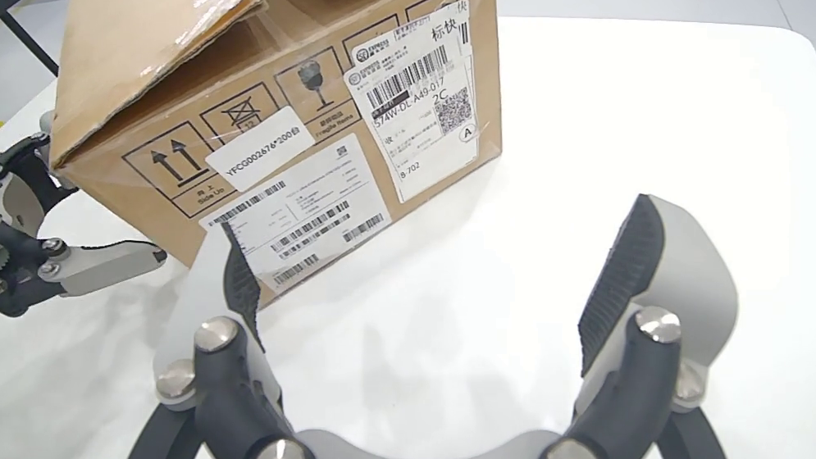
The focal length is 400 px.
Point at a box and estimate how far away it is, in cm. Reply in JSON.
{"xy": [306, 103], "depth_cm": 21.0}
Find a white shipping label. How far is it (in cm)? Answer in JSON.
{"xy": [313, 211], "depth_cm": 26.2}
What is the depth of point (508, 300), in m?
0.268
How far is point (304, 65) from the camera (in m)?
0.195
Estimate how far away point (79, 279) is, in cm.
20.1
